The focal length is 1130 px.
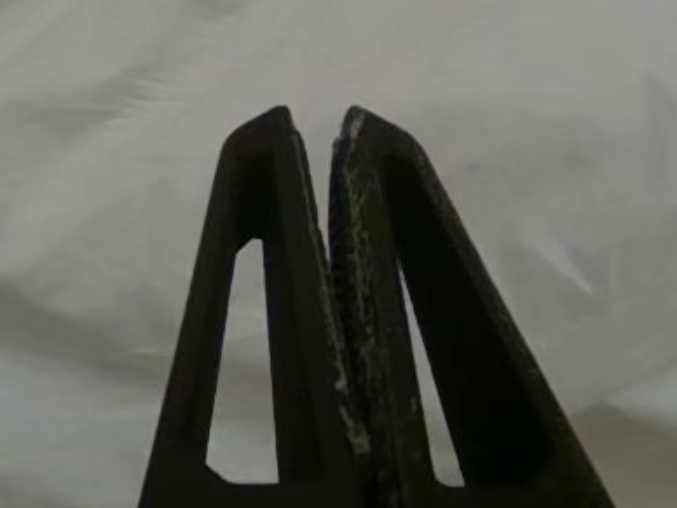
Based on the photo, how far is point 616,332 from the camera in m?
0.314

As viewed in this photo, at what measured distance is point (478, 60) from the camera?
282mm

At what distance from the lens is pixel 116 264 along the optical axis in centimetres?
30.5

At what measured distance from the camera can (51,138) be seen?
30.0 cm

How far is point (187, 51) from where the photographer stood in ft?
0.984

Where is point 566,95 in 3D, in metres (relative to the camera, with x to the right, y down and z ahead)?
(0.056, -0.040, 0.284)

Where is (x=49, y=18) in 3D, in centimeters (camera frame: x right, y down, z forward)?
(-8.0, -6.5, 30.4)

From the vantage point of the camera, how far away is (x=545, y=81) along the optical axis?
0.283 meters

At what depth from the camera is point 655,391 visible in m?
0.326

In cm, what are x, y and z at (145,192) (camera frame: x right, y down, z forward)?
(-5.2, -1.6, 29.6)

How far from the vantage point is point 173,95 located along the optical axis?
0.974 feet

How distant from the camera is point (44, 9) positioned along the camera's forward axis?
30.4 centimetres
